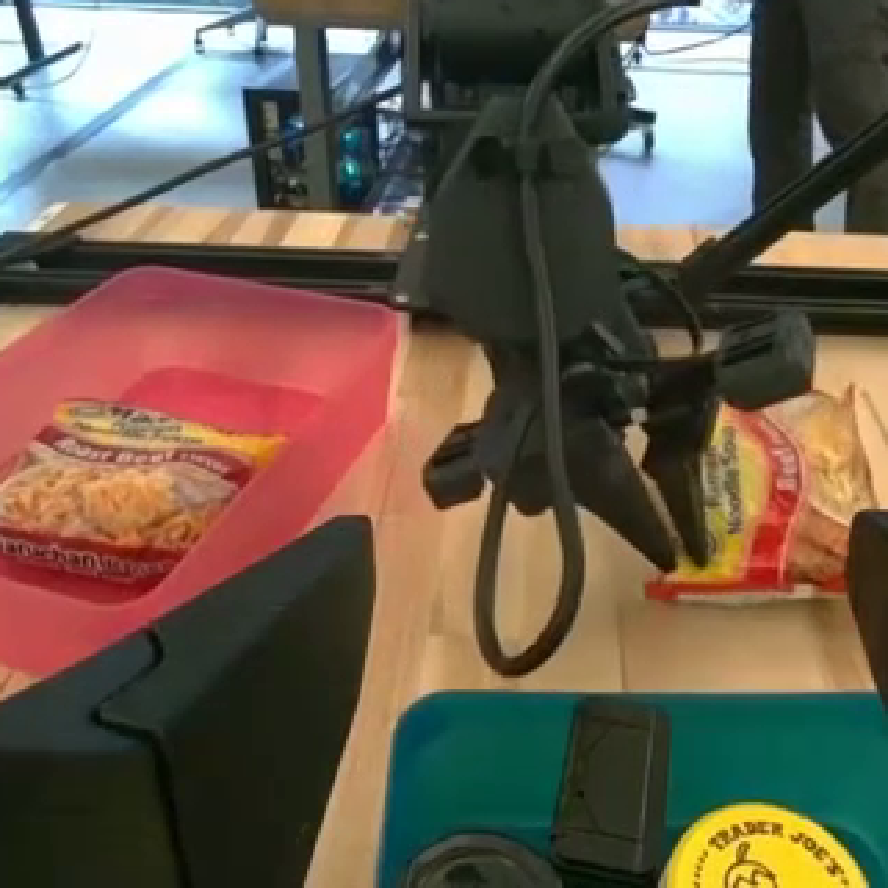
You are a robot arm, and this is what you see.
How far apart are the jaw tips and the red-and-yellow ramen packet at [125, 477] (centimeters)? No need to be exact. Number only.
36
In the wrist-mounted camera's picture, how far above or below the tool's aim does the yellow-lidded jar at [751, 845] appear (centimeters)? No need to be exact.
12 down
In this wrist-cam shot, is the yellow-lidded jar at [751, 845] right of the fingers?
yes
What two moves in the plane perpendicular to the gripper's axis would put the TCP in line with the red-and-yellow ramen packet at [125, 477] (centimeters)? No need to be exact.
20 left, then 12 down
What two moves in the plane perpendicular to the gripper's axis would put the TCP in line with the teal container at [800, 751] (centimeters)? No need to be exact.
8 right, then 17 down
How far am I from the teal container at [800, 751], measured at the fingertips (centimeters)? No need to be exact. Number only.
24
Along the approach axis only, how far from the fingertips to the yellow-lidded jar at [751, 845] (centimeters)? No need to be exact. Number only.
7
